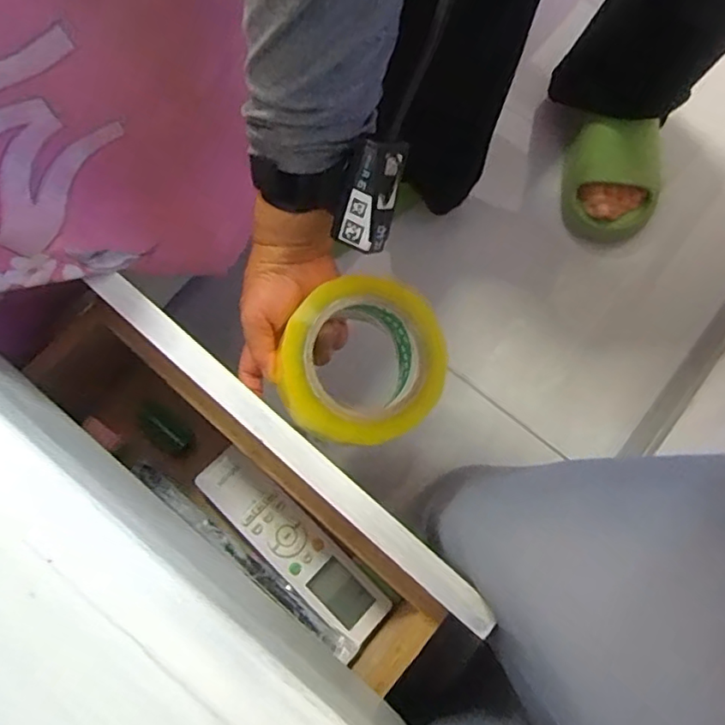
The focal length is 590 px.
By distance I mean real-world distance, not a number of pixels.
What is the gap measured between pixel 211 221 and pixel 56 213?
0.461ft

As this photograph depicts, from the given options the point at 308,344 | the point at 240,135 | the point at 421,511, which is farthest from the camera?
the point at 421,511

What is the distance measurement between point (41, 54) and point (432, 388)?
12.00 inches

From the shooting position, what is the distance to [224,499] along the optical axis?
0.50 m

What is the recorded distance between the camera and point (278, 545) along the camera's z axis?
48.4cm

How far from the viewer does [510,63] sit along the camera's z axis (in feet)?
1.76

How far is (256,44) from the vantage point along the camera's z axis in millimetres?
313

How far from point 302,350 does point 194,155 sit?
0.20 meters

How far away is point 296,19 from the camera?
11.66 inches

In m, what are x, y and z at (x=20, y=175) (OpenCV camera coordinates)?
(-0.220, -0.120, 0.378)

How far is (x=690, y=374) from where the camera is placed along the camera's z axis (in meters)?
0.62

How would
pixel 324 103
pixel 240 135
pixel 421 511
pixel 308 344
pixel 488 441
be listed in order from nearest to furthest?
pixel 324 103
pixel 308 344
pixel 240 135
pixel 421 511
pixel 488 441

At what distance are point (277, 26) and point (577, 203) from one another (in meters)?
0.47

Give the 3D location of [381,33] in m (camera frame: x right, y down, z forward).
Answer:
(0.010, -0.178, 0.319)

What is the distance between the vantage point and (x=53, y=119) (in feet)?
1.21

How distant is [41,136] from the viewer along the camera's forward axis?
1.217ft

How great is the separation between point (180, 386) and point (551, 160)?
1.692ft

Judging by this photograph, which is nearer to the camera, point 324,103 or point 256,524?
point 324,103

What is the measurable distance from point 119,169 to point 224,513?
281mm

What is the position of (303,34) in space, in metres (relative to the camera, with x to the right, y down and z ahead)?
(-0.030, -0.168, 0.301)

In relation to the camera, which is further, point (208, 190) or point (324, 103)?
point (208, 190)

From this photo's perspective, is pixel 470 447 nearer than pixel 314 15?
No

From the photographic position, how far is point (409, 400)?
0.40 metres
